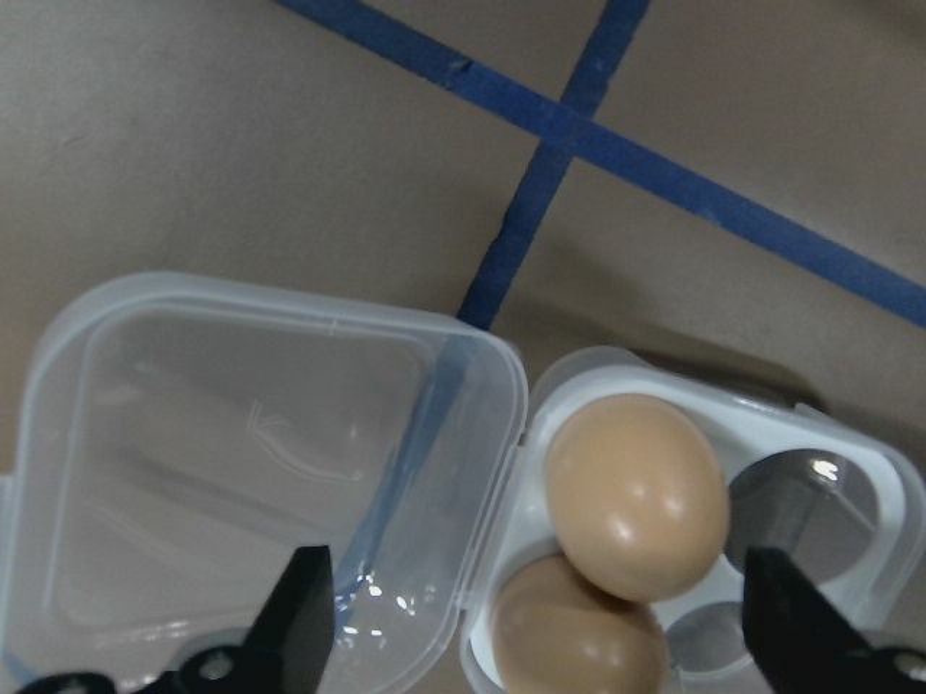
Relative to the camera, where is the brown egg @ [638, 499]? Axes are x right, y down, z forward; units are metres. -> (0.036, 0.032, 0.142)
